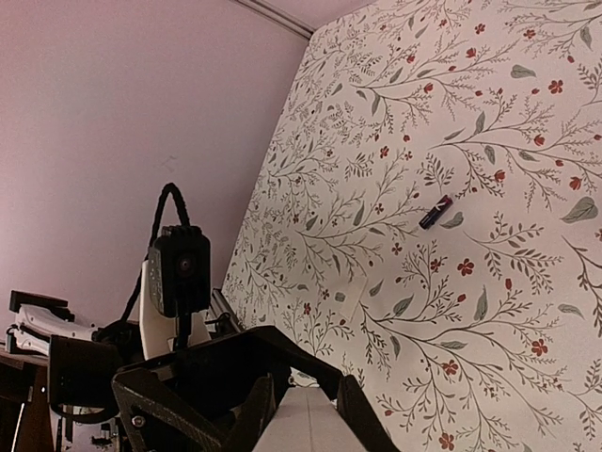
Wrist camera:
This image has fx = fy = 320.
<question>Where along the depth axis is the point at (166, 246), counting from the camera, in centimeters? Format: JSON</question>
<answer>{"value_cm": 17.3}</answer>
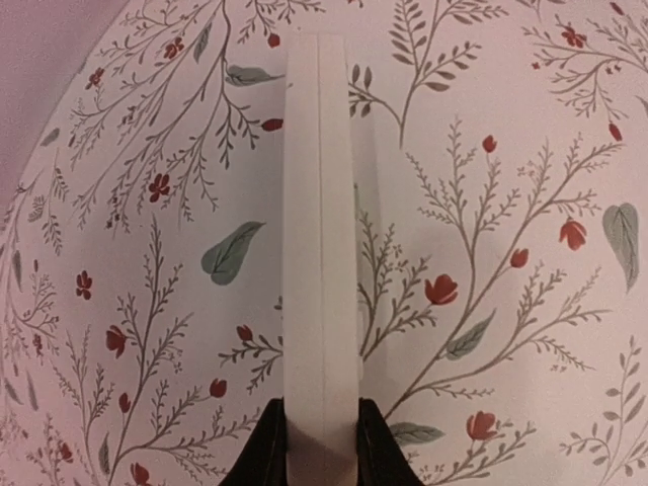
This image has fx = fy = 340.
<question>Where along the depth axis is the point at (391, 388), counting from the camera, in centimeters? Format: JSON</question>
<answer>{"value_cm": 11.4}</answer>
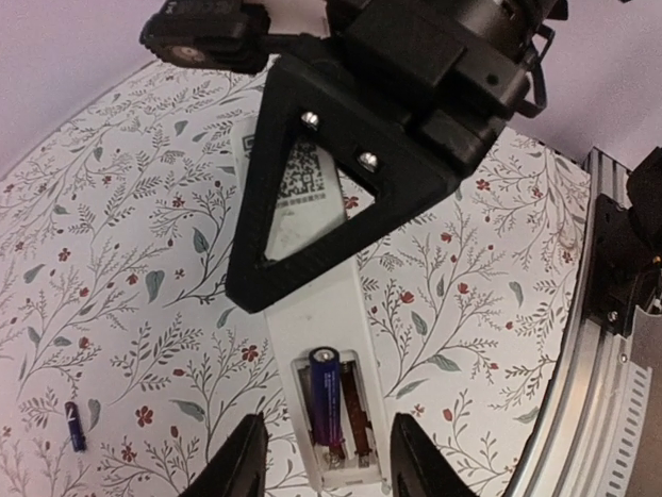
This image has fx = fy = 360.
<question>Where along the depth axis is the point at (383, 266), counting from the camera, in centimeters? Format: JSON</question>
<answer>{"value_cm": 33.2}</answer>
